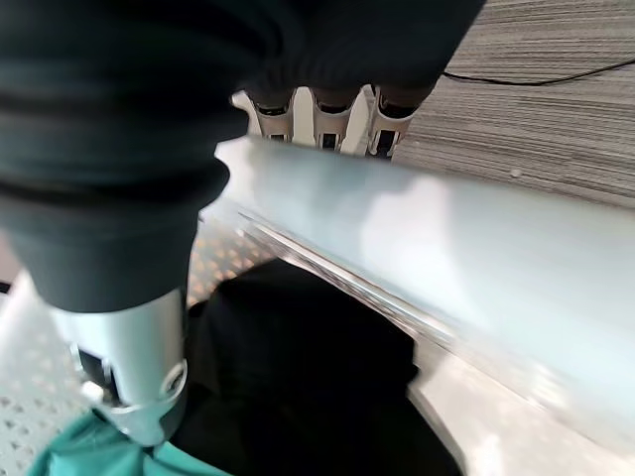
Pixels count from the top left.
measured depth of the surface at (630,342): 7.2 cm
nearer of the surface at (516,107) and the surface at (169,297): the surface at (169,297)
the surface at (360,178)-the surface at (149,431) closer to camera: the surface at (149,431)
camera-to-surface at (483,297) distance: 9.2 cm
